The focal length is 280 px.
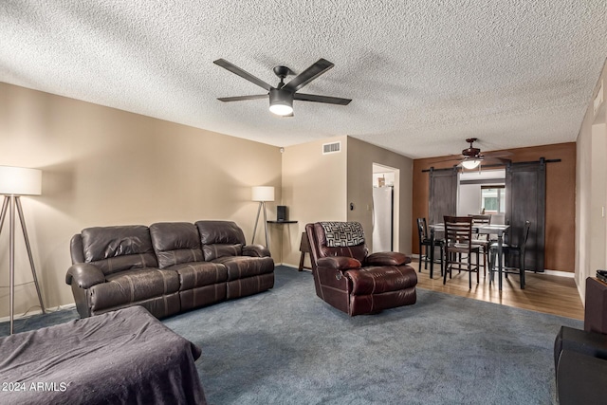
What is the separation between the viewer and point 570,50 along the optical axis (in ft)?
7.14

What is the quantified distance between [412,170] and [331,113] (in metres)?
3.96

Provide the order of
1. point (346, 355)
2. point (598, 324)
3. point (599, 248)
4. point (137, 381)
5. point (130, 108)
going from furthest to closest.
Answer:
point (130, 108)
point (599, 248)
point (346, 355)
point (598, 324)
point (137, 381)

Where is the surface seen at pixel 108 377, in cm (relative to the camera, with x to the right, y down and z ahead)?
(-85, 77, 125)

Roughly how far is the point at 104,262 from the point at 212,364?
1871 mm

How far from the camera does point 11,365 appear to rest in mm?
1328

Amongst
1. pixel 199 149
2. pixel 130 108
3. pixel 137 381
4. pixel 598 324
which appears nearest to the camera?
pixel 137 381

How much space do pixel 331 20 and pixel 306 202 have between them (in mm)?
3781

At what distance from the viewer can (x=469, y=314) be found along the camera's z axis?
3096mm

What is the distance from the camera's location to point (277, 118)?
3.98 m

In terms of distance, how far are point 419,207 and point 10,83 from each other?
7.10 meters

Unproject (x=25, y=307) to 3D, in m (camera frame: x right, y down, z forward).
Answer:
(-2.98, 1.13, 3.05)

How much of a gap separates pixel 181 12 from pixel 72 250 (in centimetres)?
271

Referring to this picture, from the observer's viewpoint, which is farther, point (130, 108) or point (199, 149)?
point (199, 149)

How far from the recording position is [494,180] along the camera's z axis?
29.8 feet

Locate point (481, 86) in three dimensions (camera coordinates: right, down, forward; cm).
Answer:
(179, -116, 286)

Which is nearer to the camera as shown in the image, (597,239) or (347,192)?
(597,239)

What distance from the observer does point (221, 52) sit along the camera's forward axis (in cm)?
230

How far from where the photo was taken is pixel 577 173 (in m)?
4.71

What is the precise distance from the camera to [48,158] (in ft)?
10.5

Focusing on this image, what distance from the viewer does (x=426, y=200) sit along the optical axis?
6691 mm

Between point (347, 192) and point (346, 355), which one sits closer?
point (346, 355)

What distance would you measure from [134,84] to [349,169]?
3.28m
